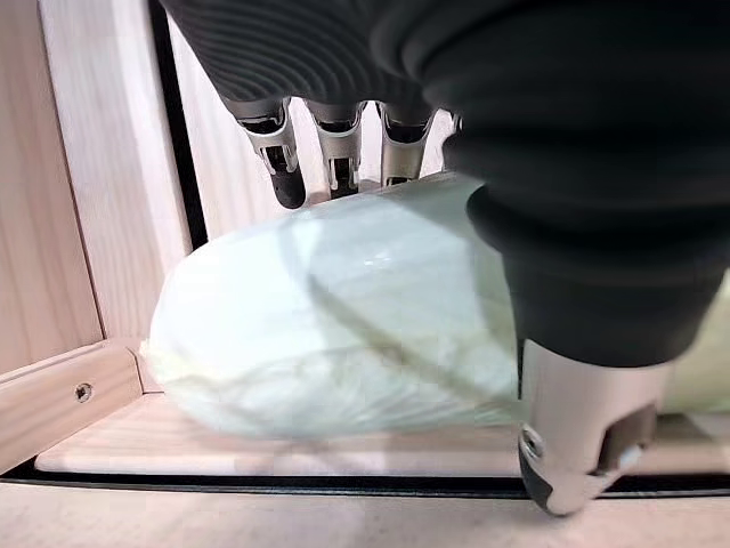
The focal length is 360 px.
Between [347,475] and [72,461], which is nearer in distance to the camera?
[347,475]

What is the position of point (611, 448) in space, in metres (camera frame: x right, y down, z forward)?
(0.047, 0.030, 0.072)

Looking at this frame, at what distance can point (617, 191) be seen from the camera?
49 millimetres

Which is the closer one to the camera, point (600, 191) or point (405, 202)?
point (600, 191)

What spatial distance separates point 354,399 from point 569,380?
0.217 feet

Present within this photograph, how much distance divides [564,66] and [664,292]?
0.035 m

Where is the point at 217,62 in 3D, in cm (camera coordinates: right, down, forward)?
(-3.3, -4.9, 7.5)

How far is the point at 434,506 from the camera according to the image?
0.350 feet

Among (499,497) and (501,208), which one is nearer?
(501,208)

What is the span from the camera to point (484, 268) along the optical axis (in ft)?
0.332

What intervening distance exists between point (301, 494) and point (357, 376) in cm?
4.3

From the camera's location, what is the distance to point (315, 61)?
0.229 ft

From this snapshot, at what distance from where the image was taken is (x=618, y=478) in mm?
106

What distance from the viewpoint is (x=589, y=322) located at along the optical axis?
0.061 meters

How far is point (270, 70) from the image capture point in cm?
7.4

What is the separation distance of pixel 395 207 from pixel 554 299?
56 mm

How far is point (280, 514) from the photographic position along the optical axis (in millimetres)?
109
